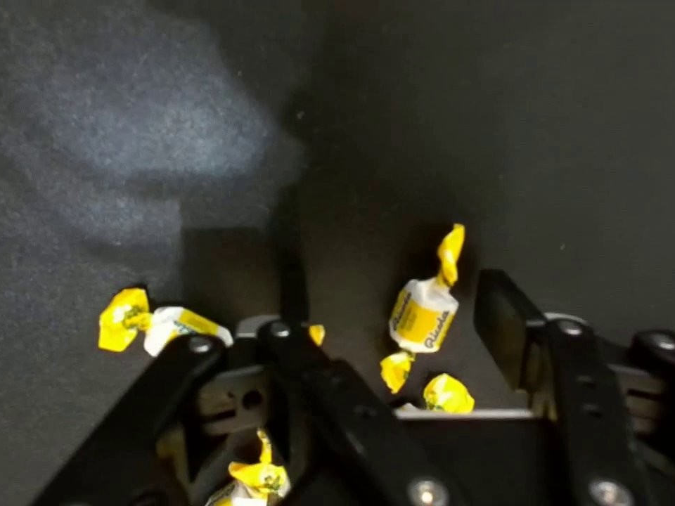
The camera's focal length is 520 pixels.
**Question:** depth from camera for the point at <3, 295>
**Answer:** 15.6 centimetres

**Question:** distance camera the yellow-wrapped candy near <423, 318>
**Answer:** 17.0 centimetres

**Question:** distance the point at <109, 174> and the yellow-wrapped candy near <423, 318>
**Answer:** 10.7 centimetres

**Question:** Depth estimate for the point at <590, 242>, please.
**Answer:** 18.2 centimetres

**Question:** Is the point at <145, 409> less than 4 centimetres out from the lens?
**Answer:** Nope

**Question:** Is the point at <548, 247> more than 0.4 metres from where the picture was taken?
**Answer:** Nope

